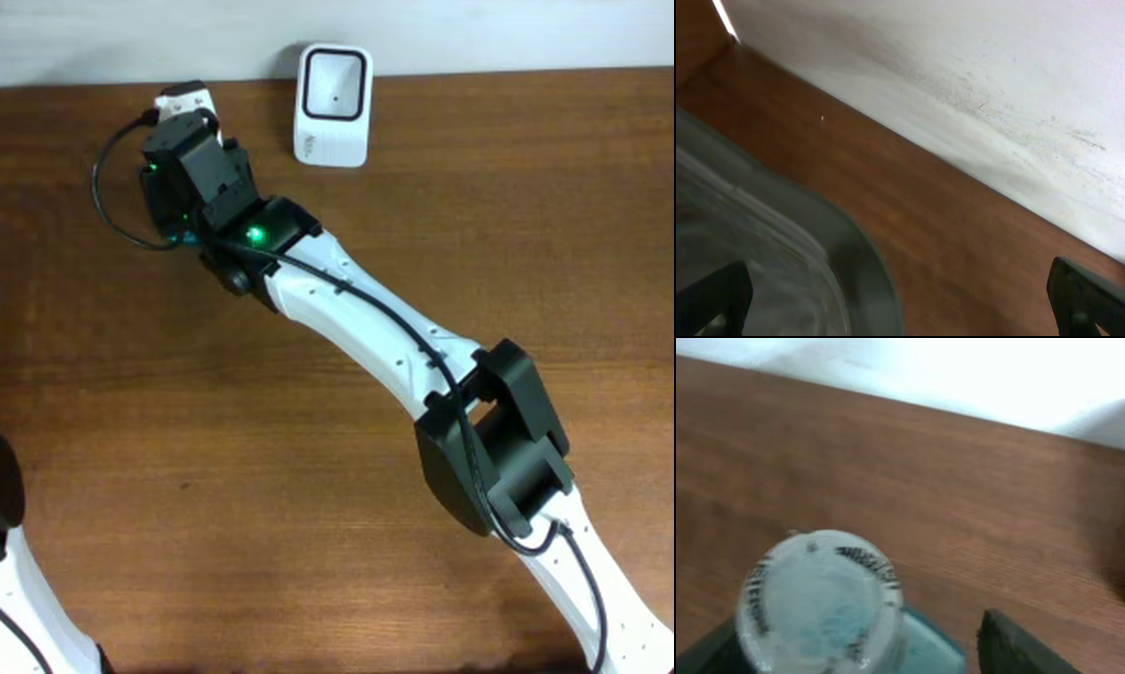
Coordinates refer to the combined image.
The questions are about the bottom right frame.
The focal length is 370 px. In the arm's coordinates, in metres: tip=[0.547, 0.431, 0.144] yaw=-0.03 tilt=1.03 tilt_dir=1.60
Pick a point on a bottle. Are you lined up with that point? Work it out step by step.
Bottle: pixel (820, 612)
Where the gripper would land if lowered straight down: (866, 627)
Gap right in the image ≈ -0.005 m
Gap up in the image ≈ -0.005 m, after correcting for the viewing angle (in raw pixels, the point is above the landing spot)
Image right, in the arm's axes = (cos(yaw), sin(yaw)) = (cos(-0.03), sin(-0.03)) = (1.000, -0.030)
Image up, in the arm's axes = (-sin(yaw), cos(yaw)) = (0.030, 1.000)
Move = gap right · image right + gap up · image up = -0.005 · (1.000, -0.030) + (-0.005) · (0.030, 1.000) = (-0.005, -0.005) m
Target = tip + move = (0.547, 0.431) + (-0.005, -0.005) = (0.542, 0.426) m
Length of the move = √((-0.005)² + (-0.005)²) = 0.007 m
Lined up (within 0.02 m)? 0.007 < 0.02, so yes
